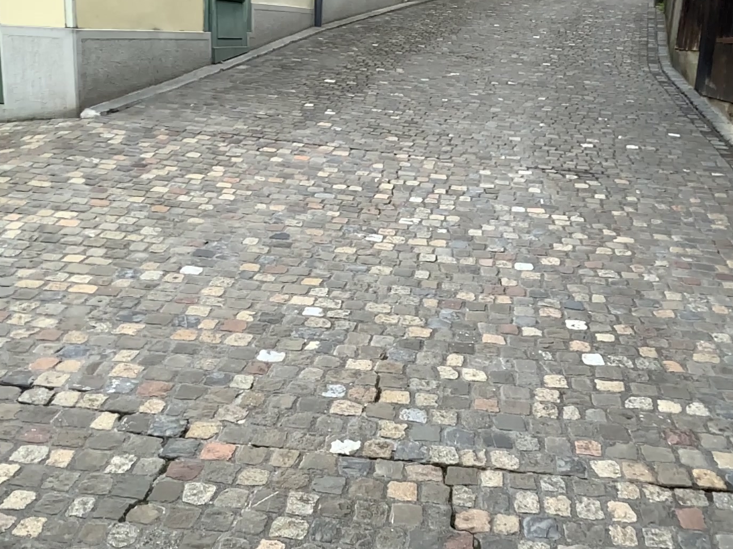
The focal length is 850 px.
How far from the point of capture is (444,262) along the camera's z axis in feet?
13.3

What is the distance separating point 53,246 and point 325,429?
1977 millimetres

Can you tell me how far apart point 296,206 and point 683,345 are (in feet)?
7.36

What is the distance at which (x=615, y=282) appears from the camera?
12.8ft

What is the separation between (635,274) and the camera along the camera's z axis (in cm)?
401

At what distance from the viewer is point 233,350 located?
3149 millimetres

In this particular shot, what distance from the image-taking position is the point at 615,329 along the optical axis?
3.43 metres

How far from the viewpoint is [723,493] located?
2.42 m

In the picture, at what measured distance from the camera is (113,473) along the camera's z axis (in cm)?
241

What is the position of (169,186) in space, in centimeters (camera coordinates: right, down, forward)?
(-113, -51, 492)

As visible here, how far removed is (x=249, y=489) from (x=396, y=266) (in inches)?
70.7

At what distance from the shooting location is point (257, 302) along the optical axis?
3.56 metres

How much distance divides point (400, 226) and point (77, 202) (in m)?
1.73

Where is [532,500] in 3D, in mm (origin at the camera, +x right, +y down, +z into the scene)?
(465, 638, 2362)

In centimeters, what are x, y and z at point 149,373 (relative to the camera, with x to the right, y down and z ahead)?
(-75, 34, 295)

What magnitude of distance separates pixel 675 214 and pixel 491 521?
3141 mm

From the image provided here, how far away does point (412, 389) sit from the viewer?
2929mm
